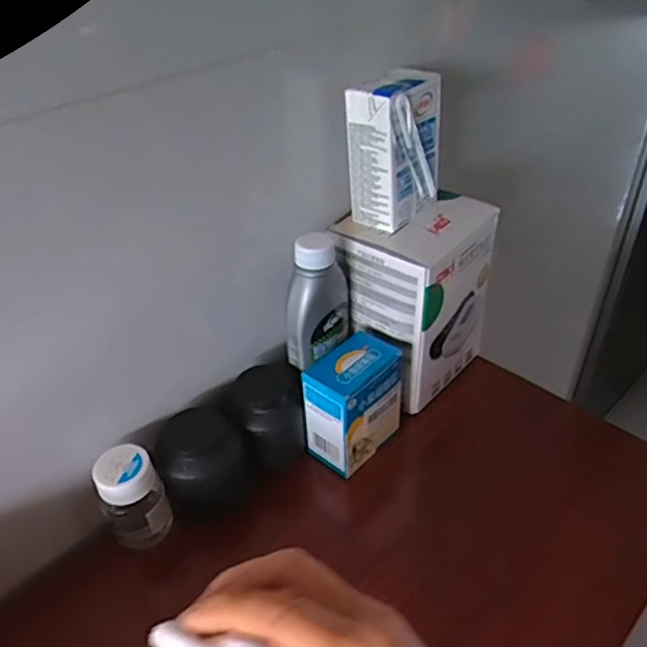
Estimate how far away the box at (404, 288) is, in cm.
54.9
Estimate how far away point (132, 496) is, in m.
0.431
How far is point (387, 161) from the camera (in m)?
0.455
